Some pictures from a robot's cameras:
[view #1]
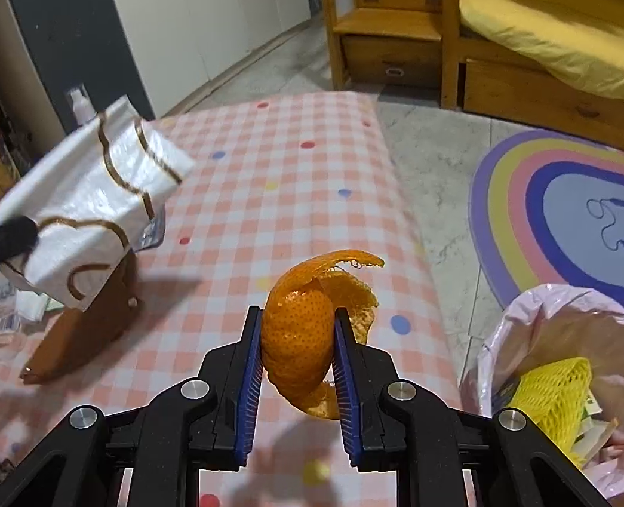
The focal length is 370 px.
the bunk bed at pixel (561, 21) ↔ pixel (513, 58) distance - 30.6 centimeters.
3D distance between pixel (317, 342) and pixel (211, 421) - 4.0 centimeters.
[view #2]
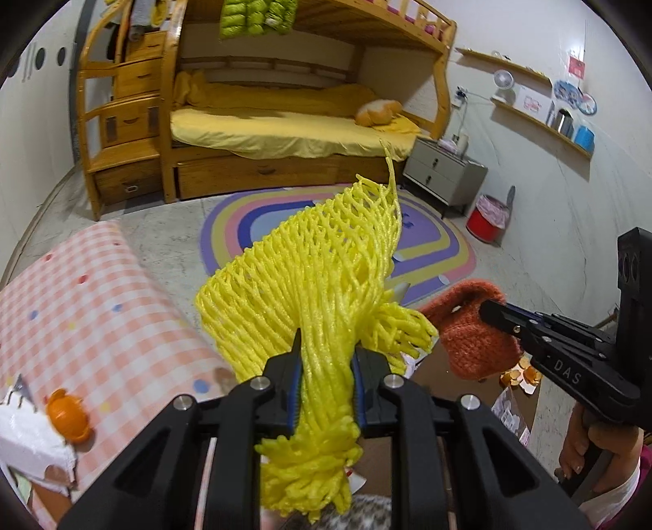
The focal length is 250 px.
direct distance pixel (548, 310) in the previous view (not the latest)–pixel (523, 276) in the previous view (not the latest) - 39.4 centimeters.
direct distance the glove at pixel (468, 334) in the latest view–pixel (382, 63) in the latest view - 285.8 centimeters.
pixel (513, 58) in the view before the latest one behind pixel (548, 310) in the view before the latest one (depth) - 58.7 centimeters.
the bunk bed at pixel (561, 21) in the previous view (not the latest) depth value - 89.2 centimeters.
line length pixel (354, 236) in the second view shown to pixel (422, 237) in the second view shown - 126.0 centimeters.
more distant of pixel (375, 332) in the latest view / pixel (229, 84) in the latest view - Pixel (229, 84) in the latest view.
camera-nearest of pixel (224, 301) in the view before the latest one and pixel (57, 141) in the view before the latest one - Pixel (224, 301) in the view before the latest one.
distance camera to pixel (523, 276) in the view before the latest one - 71.4 centimeters.
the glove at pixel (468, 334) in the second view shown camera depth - 17.7 centimeters.
